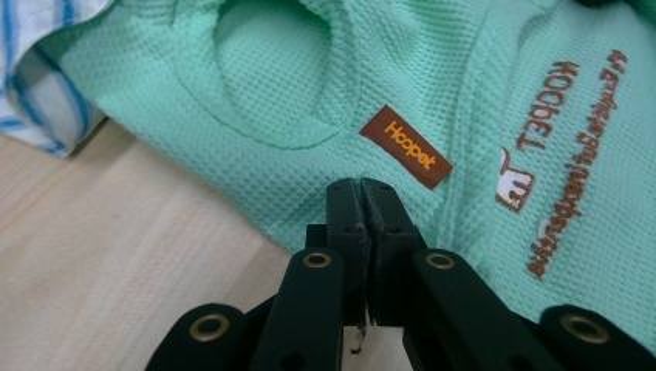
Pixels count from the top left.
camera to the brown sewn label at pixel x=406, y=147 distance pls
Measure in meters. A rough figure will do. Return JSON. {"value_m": 0.10}
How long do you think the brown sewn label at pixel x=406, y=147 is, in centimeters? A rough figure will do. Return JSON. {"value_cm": 3}
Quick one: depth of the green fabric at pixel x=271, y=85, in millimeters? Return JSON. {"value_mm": 110}
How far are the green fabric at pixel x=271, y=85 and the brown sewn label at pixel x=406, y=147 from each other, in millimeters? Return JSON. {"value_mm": 48}
